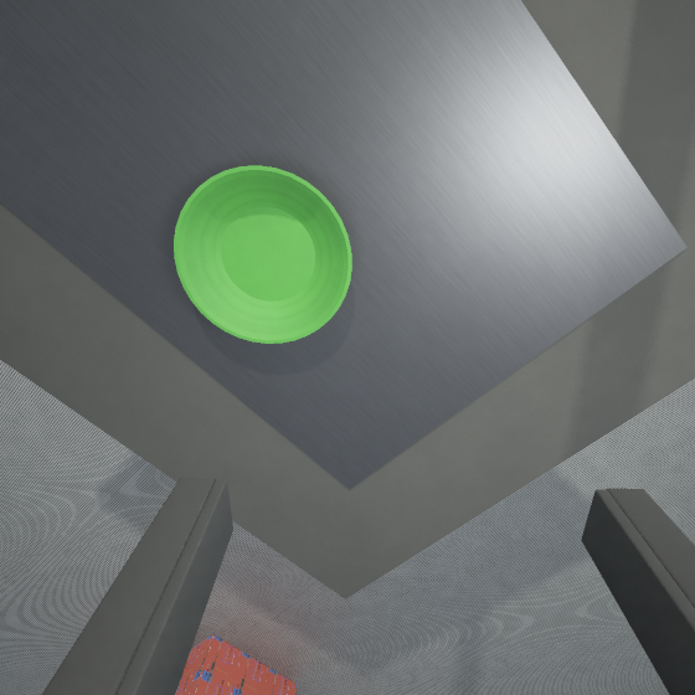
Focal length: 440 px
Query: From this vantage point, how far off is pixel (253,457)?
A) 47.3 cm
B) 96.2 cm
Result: A
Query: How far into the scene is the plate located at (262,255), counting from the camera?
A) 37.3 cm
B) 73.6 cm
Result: A
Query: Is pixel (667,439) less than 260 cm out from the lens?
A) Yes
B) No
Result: A
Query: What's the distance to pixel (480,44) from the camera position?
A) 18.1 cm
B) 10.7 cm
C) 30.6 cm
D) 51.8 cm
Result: C
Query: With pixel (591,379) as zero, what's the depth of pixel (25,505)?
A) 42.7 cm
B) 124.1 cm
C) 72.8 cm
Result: B
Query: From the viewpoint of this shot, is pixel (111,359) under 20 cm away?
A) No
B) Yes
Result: A
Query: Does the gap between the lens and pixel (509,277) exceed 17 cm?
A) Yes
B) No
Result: A
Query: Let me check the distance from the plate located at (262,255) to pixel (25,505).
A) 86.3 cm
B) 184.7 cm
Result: B
